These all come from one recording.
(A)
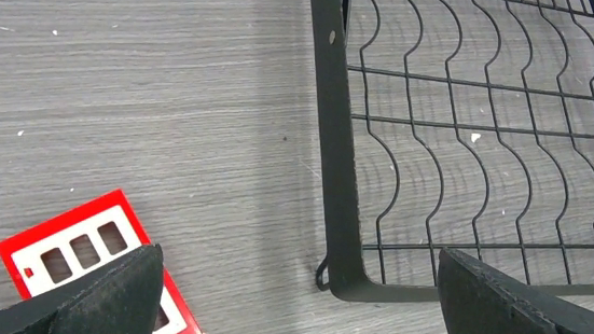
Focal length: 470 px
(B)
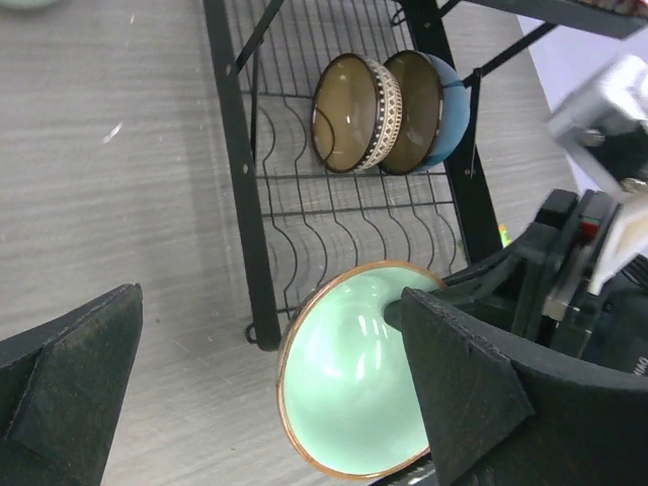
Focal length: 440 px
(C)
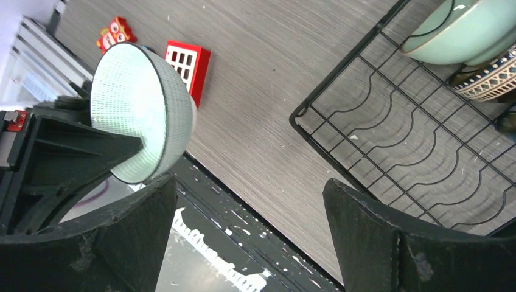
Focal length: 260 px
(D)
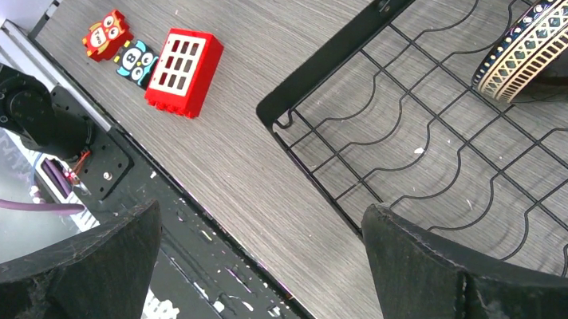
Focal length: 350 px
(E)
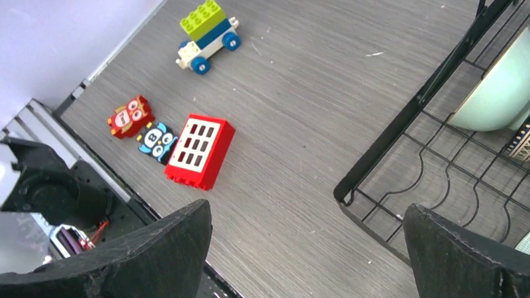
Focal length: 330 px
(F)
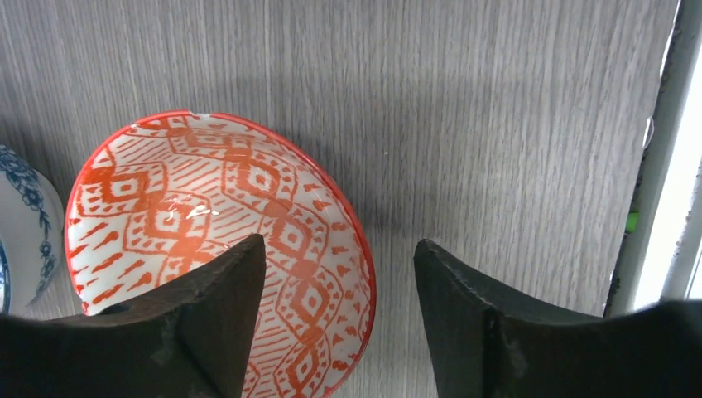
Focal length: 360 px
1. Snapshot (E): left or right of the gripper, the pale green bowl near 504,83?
right
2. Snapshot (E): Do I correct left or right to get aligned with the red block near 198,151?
left
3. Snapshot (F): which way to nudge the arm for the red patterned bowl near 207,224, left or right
left
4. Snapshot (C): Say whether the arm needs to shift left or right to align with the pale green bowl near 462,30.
right
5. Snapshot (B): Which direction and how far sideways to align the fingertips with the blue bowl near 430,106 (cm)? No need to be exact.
right 14 cm
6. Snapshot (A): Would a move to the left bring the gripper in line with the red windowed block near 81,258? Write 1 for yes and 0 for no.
1
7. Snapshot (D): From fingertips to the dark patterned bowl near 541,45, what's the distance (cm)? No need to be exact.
22 cm
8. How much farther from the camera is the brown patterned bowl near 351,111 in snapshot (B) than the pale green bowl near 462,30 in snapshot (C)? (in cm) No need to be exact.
21 cm
